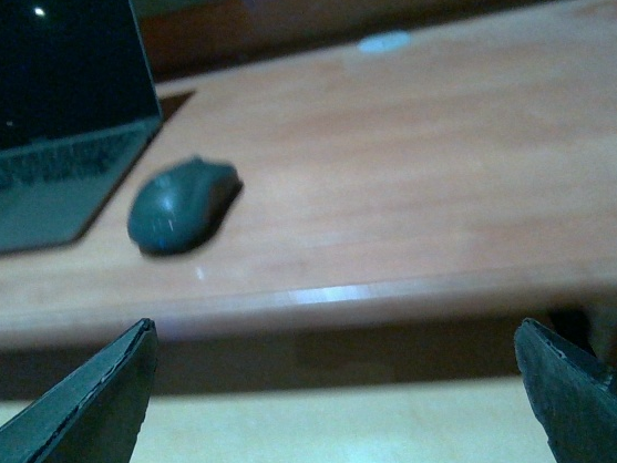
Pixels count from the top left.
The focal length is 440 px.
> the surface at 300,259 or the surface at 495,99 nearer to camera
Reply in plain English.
It's the surface at 300,259.
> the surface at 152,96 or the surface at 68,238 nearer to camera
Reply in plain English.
It's the surface at 68,238.
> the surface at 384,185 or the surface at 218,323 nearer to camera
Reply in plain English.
It's the surface at 218,323.
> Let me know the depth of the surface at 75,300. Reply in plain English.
Roughly 26.7 cm.
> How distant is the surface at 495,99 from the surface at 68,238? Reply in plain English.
roughly 35.8 cm
